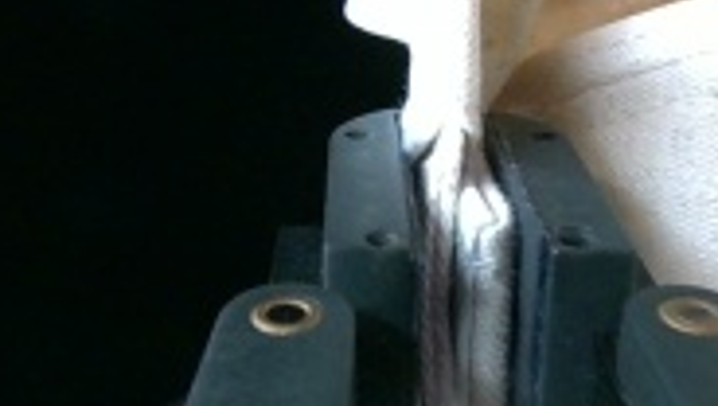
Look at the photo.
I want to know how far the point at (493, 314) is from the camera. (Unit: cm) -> 8.8 cm
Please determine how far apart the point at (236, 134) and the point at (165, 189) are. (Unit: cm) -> 12.6 cm
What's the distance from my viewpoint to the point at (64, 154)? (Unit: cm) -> 112.3 cm
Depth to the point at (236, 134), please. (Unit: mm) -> 1224 mm
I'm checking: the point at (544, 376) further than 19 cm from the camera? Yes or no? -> no
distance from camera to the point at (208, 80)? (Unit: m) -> 1.198 m
